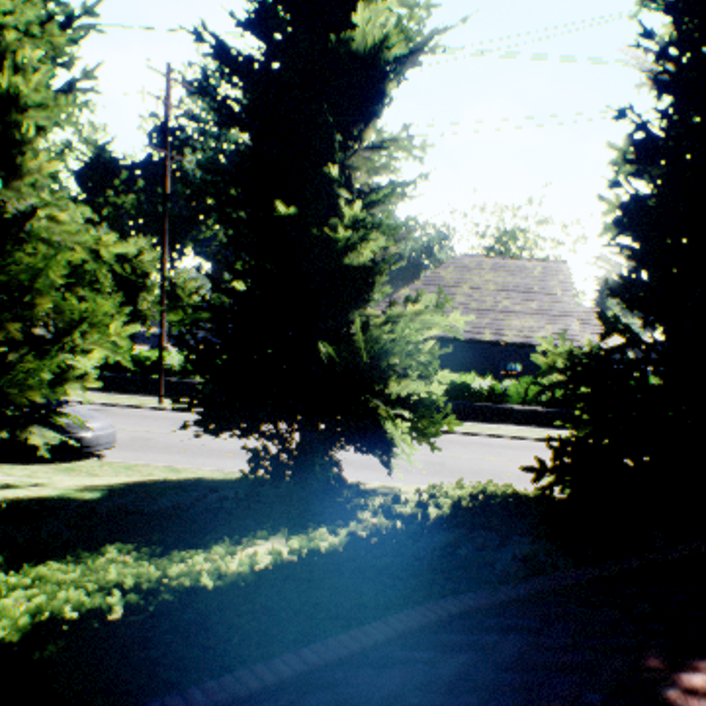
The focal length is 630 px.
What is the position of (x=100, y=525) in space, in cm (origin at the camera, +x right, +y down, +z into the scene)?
(-265, 186, 672)

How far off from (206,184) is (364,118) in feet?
7.19

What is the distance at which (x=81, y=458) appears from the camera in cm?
1431

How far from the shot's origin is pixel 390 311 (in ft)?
27.4

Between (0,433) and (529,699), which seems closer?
(529,699)

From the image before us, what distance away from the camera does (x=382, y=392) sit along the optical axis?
8.23m

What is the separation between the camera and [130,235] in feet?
264

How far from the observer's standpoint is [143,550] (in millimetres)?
5567

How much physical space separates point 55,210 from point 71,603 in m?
6.74

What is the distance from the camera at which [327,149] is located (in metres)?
8.12

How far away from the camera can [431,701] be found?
2674 mm

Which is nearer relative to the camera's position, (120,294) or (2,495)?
(2,495)

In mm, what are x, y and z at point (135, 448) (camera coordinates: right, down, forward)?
(-5444, 2520, 16231)

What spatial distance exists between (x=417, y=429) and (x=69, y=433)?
8966 millimetres

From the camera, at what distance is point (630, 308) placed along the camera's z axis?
27.8 feet

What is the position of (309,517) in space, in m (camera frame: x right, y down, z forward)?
(-0.47, 1.88, 6.96)

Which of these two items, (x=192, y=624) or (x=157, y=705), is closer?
(x=157, y=705)

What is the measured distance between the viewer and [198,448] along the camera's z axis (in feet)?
54.7

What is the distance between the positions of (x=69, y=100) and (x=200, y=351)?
542 cm

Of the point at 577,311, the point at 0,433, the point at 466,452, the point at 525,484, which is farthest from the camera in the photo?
the point at 577,311

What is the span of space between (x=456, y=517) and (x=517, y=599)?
129 cm

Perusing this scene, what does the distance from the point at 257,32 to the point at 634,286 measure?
5759 millimetres

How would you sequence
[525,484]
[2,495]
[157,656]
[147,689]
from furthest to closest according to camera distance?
[525,484]
[2,495]
[157,656]
[147,689]
